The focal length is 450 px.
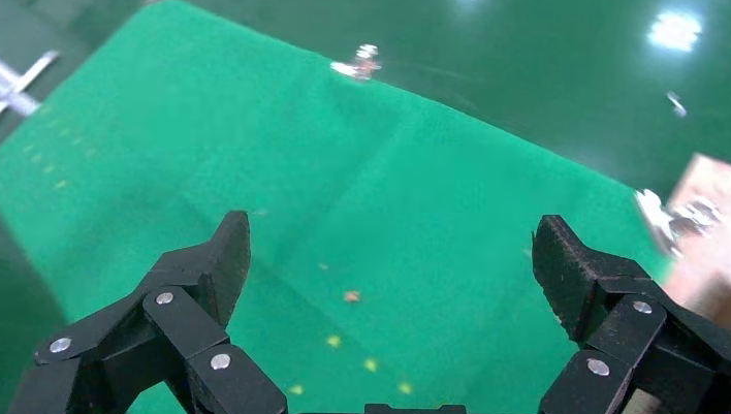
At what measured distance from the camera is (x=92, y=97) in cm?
100.8

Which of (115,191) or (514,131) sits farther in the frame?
(115,191)

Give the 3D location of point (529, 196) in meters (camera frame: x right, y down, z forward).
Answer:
(0.193, -0.012, 0.530)

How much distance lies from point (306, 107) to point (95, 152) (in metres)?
0.498

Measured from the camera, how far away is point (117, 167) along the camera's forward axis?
2.906 feet

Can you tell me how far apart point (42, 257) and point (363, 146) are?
2.239 ft

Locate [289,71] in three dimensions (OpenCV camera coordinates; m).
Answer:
(-0.136, -0.243, 0.807)

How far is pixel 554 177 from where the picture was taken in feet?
1.742

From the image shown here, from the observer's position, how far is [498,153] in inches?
22.27

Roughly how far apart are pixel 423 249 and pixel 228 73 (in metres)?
0.559

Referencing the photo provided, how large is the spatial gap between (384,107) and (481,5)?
230mm

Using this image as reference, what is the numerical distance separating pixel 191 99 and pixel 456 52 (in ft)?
1.708

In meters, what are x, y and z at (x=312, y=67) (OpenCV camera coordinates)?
(-0.093, -0.245, 0.788)

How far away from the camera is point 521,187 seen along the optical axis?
1.761 ft

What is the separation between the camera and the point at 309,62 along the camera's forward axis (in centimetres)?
79.5

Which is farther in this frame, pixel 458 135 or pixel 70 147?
pixel 70 147

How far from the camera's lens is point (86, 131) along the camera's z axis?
970 mm

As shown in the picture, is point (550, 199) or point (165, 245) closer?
point (550, 199)

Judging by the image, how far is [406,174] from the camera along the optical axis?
0.600 m

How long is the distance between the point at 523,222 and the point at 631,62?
0.268 meters

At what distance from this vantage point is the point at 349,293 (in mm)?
570
